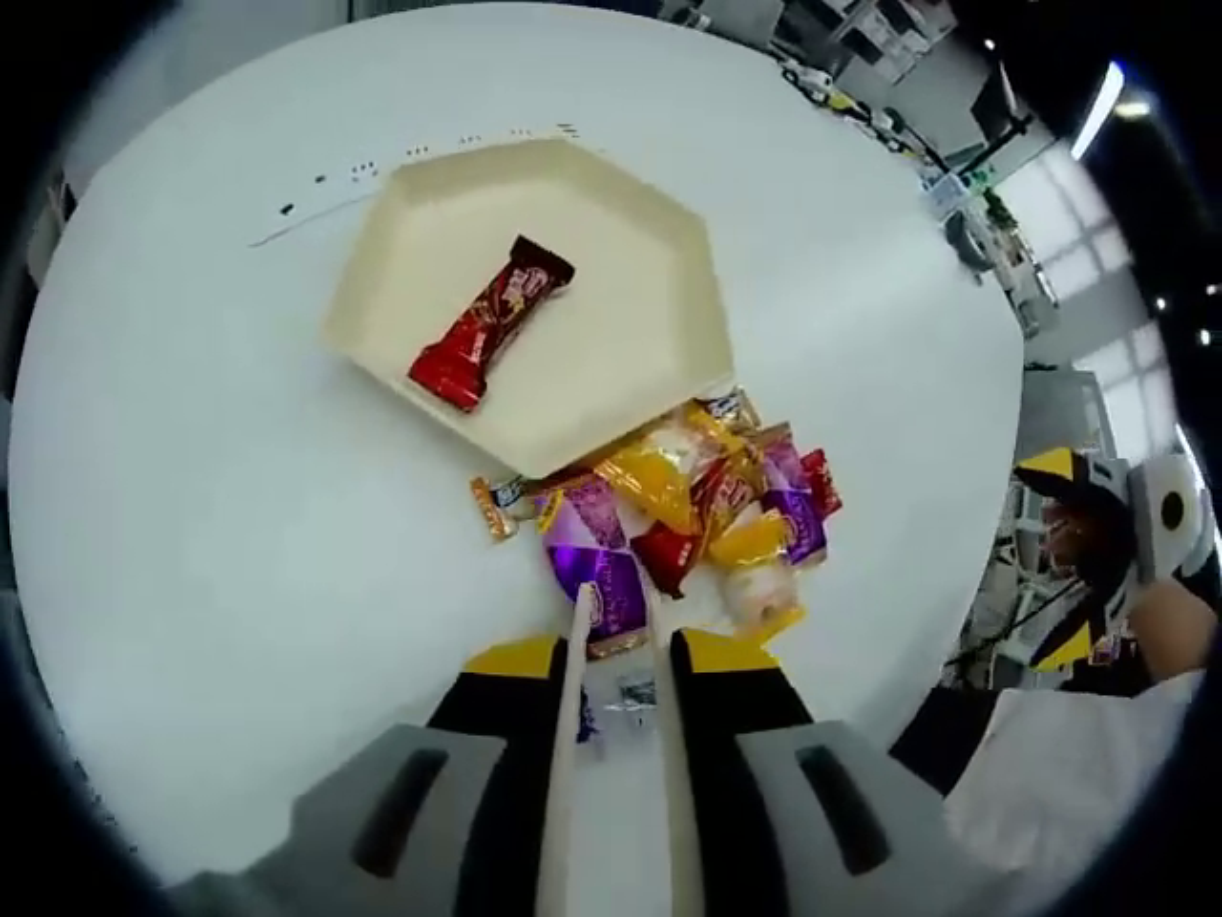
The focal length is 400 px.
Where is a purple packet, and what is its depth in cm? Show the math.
Pixel: (579, 524)
Opposite edges: (558, 581), (632, 556)
Span in pixels = √((632 − 558)² + (581 − 556)²) = 78 px
Actual span ≈ 3.3 cm
Depth = focal length × actual span / span in pixels = 400 × 3.3 / 78 = 16.9 cm
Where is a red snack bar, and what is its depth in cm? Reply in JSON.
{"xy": [451, 367], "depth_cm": 16.5}
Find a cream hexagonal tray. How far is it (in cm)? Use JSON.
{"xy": [631, 342], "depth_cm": 21.1}
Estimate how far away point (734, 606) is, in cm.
19.1
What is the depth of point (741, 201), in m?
0.30
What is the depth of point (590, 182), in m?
0.22
